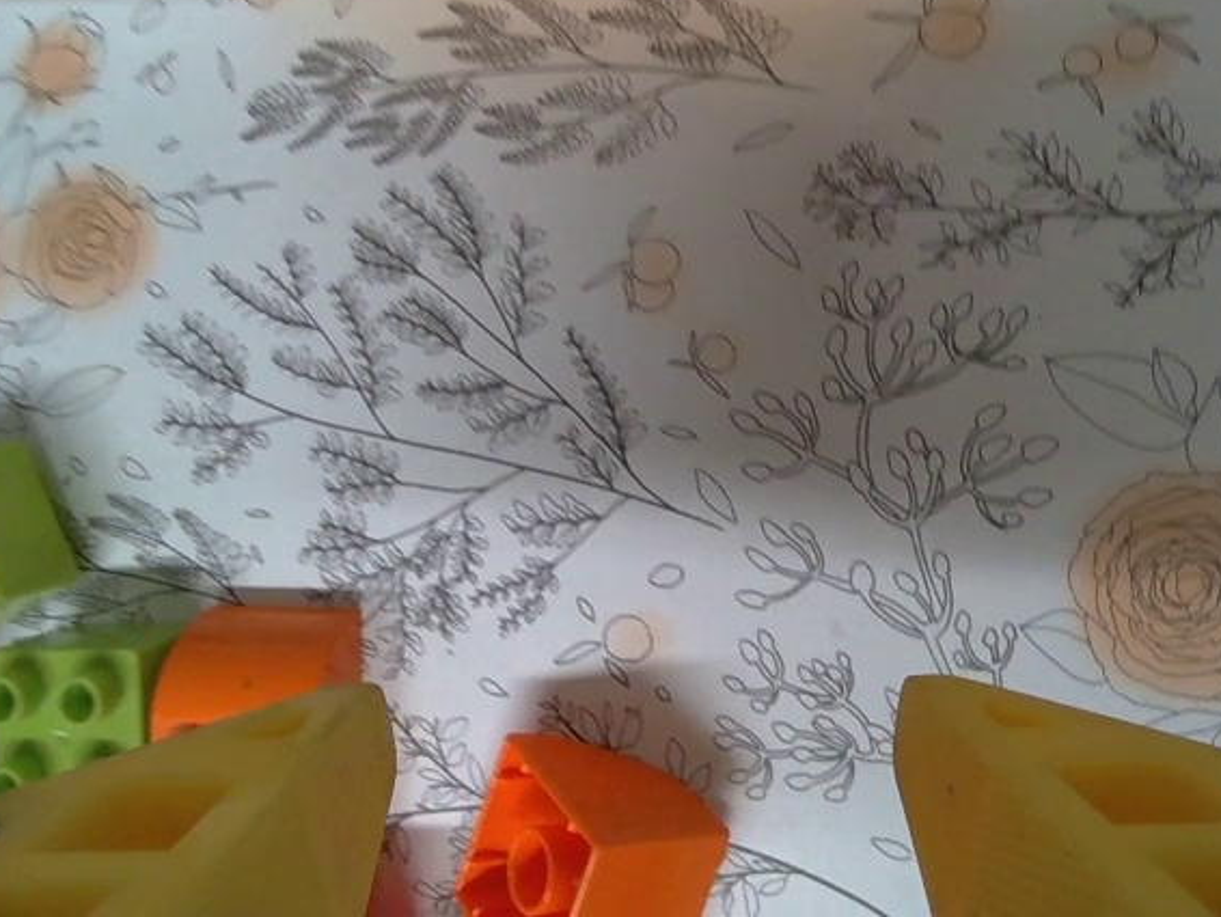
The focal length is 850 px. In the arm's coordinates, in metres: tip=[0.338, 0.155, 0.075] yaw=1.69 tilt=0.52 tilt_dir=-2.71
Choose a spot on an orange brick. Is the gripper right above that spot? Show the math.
Orange brick: at (587, 831)
Where the gripper would land: (698, 611)
Gap right in the image ≈ -0.015 m
Gap up in the image ≈ -0.028 m
Image right, in the arm's axes = (cos(yaw), sin(yaw)) = (cos(1.69), sin(1.69)) = (-0.119, 0.993)
Image up, in the arm's axes = (-sin(yaw), cos(yaw)) = (-0.993, -0.119)
Move = gap right × image right + gap up × image up = -0.015 × (-0.119, 0.993) + (-0.028) × (-0.993, -0.119) = (0.030, -0.012) m
Goal = tip + move = (0.338, 0.155) + (0.030, -0.012) = (0.368, 0.143) m
Distance to move = √(0.030² + (-0.012)²) = 0.032 m
Lined up (within 0.02 m)? 0.032 ≥ 0.02, so no
